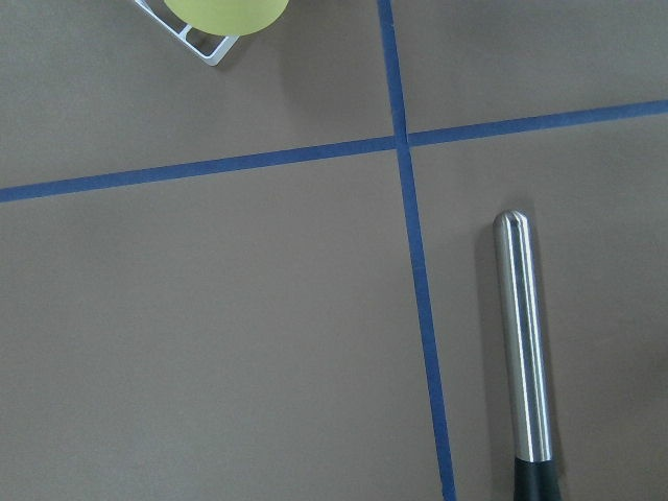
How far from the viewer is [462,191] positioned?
1.157 ft

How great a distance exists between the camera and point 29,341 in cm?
35.4

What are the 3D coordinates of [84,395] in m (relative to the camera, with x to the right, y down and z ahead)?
(-0.183, 0.104, 0.355)

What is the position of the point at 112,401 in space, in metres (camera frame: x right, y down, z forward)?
(-0.163, 0.108, 0.355)

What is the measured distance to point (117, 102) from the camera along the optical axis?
352mm

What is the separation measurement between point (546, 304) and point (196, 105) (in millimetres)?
292

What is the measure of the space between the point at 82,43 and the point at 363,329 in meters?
0.291

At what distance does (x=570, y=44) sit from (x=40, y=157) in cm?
39.4

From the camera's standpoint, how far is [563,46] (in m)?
0.351

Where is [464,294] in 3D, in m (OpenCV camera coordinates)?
(0.095, 0.030, 0.354)

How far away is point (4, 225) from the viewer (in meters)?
0.353

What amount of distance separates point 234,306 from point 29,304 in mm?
150

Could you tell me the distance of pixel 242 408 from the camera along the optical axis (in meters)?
0.355

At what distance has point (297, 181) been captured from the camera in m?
0.352

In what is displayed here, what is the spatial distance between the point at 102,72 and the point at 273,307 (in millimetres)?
211

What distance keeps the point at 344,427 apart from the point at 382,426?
27mm

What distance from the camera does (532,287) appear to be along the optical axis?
0.337 metres

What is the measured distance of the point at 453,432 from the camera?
0.355m
